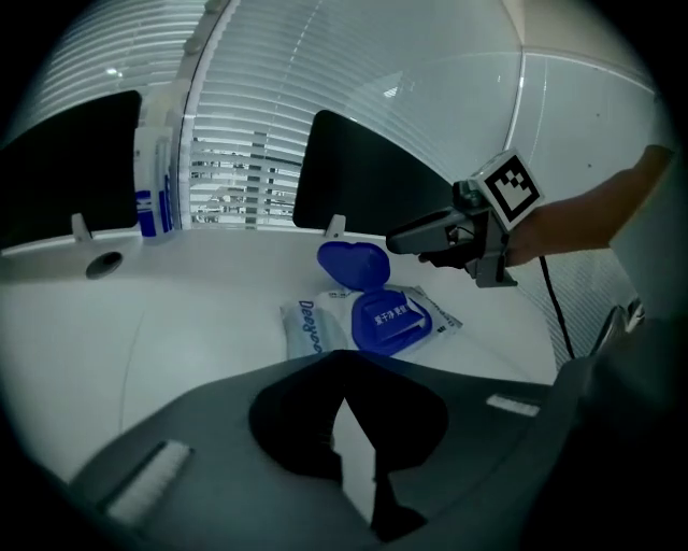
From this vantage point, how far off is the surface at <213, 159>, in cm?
I'd estimate 21.0 cm.

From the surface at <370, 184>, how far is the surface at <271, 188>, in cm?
It's about 21.7 cm.

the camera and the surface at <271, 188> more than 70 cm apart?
no

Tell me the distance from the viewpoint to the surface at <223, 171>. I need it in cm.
23.0 cm or so.

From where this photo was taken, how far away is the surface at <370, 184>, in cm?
Roughly 34.5 cm from the viewpoint.

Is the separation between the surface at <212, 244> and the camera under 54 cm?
yes

